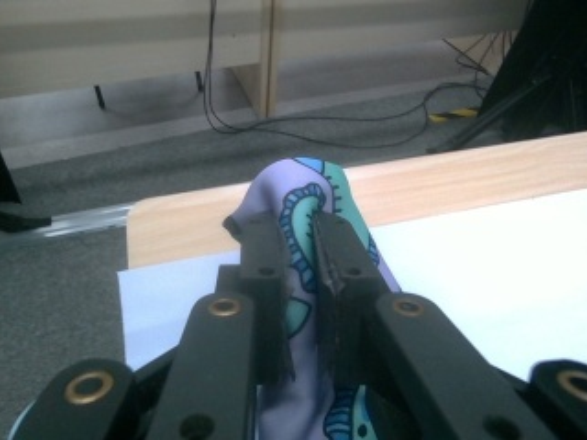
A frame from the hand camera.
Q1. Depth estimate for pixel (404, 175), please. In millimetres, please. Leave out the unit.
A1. 457

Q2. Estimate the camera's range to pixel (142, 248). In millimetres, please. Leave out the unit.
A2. 354

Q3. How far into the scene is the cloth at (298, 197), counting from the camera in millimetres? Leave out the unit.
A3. 119

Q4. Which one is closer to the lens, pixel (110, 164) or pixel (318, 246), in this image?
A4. pixel (318, 246)

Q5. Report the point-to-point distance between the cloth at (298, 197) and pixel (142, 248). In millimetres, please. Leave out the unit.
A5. 275

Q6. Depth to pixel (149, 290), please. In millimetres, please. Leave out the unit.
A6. 304

